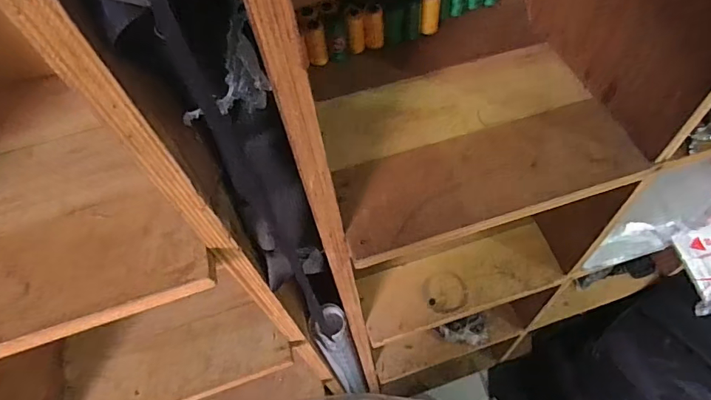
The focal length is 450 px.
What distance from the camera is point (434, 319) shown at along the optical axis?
683 mm

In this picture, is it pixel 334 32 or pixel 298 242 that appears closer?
pixel 298 242

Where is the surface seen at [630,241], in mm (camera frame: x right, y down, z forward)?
(433, 64, 690)

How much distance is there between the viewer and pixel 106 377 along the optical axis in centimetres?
65.5

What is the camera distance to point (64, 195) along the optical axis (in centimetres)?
43.0

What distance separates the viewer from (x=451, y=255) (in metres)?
0.703

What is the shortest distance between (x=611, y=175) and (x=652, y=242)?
33.1cm

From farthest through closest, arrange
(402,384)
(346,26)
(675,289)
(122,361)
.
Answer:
(402,384) > (675,289) > (122,361) > (346,26)

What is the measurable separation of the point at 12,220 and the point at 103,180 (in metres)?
0.080

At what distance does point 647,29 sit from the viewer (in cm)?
39.5

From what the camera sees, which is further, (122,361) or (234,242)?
(122,361)

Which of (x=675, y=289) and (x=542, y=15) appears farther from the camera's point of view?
(x=675, y=289)

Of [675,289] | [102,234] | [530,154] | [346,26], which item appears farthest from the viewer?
[675,289]

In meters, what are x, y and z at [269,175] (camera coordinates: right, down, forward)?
(-0.073, -0.021, 0.380)

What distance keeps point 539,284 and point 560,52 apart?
351 millimetres

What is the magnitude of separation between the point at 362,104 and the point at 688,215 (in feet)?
1.802

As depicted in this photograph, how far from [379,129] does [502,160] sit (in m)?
0.137

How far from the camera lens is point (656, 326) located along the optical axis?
86.1cm

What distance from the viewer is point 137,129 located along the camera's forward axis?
10.52 inches

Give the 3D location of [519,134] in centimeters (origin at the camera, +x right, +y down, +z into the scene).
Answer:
(17.8, -7.1, 47.1)

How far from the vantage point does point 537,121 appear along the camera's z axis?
47.5 centimetres

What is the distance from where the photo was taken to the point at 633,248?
2.276 ft

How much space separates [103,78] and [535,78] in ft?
1.437
